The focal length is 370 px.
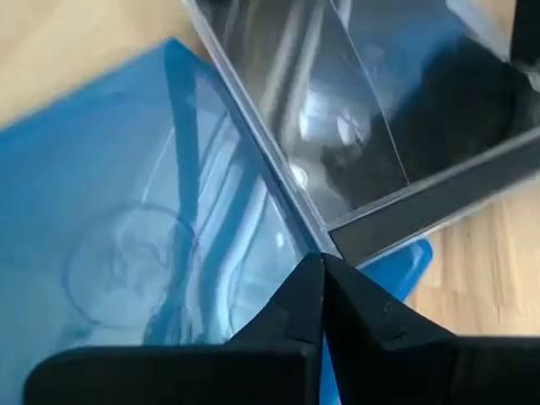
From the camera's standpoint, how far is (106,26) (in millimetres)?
159

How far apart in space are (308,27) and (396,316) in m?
0.140

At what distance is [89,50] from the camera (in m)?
0.150

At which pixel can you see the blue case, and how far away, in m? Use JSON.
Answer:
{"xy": [92, 225], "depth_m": 0.118}

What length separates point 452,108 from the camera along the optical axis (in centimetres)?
15.1

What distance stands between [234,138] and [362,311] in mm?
91

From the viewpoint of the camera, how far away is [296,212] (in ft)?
0.418

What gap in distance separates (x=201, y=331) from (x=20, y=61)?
0.123 metres

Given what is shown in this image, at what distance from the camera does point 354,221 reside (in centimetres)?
12.6

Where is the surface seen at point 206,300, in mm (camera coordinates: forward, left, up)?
(112, 19, -30)

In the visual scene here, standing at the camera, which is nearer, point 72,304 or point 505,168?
point 72,304

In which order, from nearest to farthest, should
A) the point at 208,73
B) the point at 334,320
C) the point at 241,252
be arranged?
the point at 334,320 → the point at 241,252 → the point at 208,73

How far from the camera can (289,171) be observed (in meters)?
0.132

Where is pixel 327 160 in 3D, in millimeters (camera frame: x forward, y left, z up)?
(136, -22, 16)

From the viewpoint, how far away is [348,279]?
3.29 inches

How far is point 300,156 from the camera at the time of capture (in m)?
0.135

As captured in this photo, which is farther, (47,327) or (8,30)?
(8,30)

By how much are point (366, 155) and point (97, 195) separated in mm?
96
